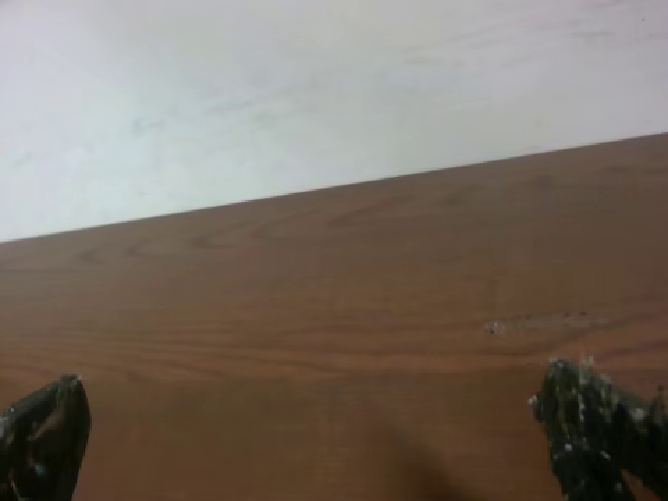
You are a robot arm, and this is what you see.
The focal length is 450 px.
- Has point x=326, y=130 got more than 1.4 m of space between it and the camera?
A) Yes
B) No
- B) No
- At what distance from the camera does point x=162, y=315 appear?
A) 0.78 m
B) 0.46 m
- B) 0.46 m
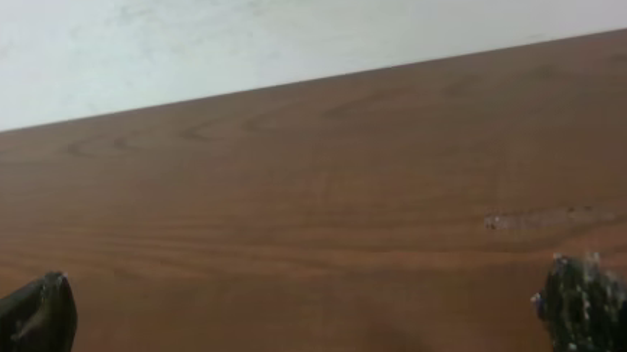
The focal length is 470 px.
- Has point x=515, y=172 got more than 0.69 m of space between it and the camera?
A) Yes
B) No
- B) No
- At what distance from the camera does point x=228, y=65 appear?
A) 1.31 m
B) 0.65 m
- B) 0.65 m
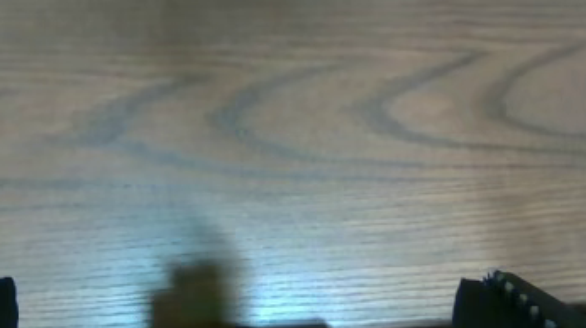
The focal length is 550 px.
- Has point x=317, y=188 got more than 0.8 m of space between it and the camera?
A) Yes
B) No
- B) No
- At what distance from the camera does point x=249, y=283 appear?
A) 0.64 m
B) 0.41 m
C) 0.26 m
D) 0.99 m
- B) 0.41 m
